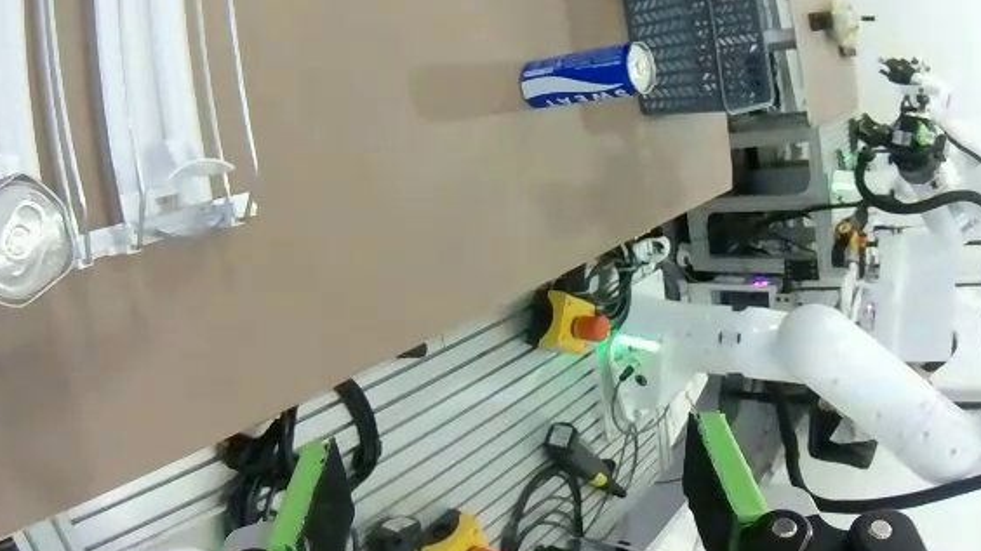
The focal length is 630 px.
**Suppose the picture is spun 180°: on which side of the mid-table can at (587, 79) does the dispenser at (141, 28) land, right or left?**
right

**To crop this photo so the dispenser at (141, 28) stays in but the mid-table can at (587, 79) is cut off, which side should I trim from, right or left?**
right

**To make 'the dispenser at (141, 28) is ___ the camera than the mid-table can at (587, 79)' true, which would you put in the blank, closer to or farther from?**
closer to

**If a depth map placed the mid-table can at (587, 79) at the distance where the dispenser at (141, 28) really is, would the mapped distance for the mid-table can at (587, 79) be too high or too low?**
too low

